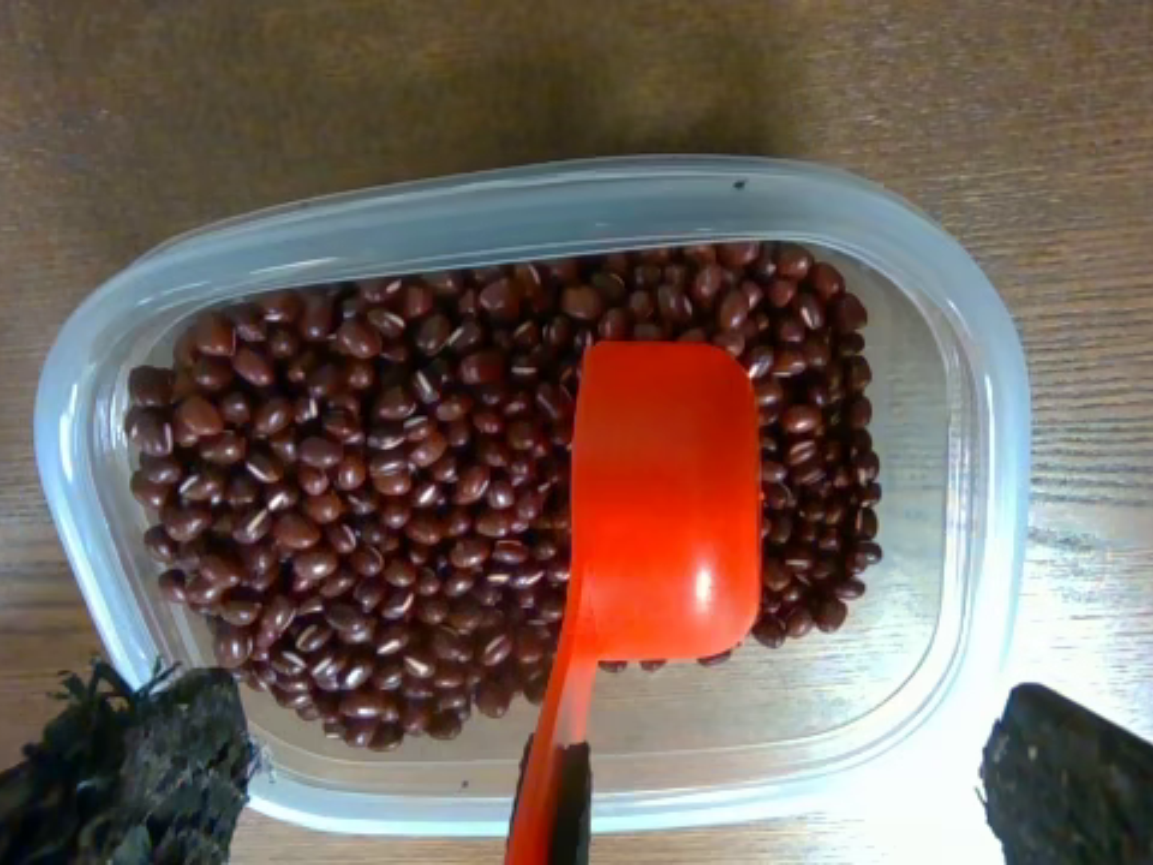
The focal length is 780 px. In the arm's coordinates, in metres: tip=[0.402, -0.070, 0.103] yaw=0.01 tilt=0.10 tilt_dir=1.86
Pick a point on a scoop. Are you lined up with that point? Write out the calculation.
Scoop: pixel (664, 599)
Going straight down, the gripper lands at: (633, 581)
Offset right in the image: about 0.005 m
Offset up in the image: about -0.003 m
Image right, in the arm's axes = (cos(yaw), sin(yaw)) = (cos(0.01), sin(0.01)) = (1.000, 0.010)
Image up, in the arm's axes = (-sin(yaw), cos(yaw)) = (-0.010, 1.000)
Move = offset right * image right + offset up * image up = 0.005 * (1.000, 0.010) + (-0.003) * (-0.010, 1.000) = (0.005, -0.003) m
Goal = tip + move = (0.402, -0.070) + (0.005, -0.003) = (0.407, -0.073) m
Distance to move = sqrt(0.005^2 + (-0.003)^2) = 0.006 m
Lined up (within 0.02 m)? 0.006 < 0.02, so yes
